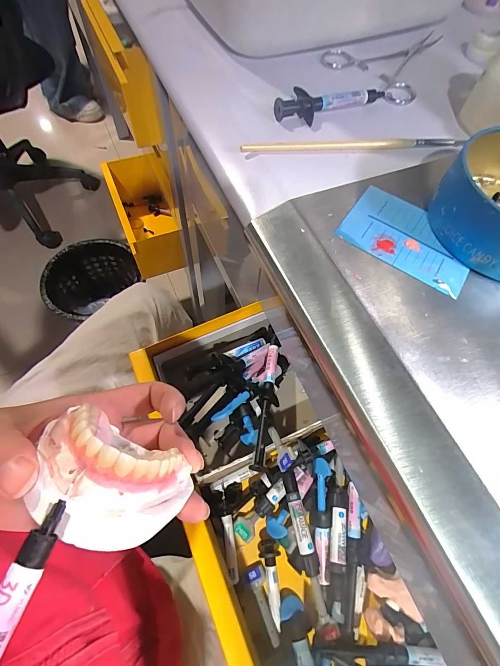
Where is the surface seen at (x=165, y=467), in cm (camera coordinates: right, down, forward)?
(-3.8, 6.0, 14.6)

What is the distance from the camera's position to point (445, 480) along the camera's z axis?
0.150m

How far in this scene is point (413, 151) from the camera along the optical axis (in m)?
0.252

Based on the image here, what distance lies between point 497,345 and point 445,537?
0.103 metres

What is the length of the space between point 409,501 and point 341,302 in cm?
10.6

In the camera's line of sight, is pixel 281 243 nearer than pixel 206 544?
Yes

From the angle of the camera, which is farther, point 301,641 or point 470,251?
point 301,641

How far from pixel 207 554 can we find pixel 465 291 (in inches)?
10.07

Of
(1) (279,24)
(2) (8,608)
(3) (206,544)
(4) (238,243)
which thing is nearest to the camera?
(2) (8,608)

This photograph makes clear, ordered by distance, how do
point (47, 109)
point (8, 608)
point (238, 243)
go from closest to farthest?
point (8, 608), point (238, 243), point (47, 109)

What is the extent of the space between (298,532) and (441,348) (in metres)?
0.197

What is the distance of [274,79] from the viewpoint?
327 mm

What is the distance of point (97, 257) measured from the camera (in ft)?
3.082

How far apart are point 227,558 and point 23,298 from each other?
117.1 centimetres

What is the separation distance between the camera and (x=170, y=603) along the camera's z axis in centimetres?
29.2

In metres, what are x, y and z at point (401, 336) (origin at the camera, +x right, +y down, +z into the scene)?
(0.082, 0.002, 0.177)

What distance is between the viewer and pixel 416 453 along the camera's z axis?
0.512 feet

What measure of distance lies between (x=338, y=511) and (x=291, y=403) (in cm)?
10.6

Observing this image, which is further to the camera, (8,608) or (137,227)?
(137,227)

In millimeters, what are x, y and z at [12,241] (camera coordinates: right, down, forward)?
(-852, -328, 1168)

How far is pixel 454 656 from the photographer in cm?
24.3

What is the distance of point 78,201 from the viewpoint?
1317 millimetres

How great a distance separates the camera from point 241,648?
0.228 meters
